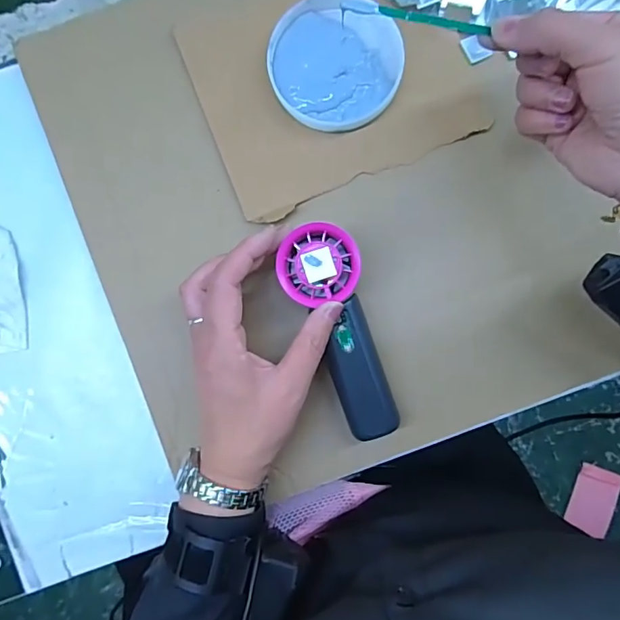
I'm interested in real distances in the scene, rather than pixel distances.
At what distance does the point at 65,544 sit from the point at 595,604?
0.375m

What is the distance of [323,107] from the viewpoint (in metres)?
0.380

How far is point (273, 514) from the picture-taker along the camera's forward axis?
0.426 meters

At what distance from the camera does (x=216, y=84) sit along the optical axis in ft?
1.288

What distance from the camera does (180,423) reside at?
393 mm

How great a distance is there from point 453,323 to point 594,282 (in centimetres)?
11.5

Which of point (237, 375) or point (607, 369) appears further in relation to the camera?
point (607, 369)

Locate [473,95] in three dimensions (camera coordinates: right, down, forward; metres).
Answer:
(0.126, -0.165, 0.376)

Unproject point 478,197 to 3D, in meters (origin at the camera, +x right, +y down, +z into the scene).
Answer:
(0.128, -0.086, 0.371)

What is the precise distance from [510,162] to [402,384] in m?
0.187

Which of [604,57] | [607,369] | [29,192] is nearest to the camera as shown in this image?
[604,57]

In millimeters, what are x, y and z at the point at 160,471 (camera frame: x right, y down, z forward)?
(-116, 126, 391)

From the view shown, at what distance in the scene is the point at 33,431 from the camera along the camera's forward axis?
405mm

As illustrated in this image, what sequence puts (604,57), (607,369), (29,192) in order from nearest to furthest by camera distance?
(604,57) < (607,369) < (29,192)

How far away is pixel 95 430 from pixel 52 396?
46mm

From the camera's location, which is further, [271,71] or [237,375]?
[271,71]

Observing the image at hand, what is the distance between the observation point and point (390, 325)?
15.21 inches

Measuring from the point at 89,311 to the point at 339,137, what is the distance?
238 mm

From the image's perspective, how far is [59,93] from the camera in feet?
1.300

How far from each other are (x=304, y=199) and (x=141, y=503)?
270 millimetres

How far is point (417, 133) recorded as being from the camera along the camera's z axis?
380mm

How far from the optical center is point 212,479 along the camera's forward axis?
12.51 inches
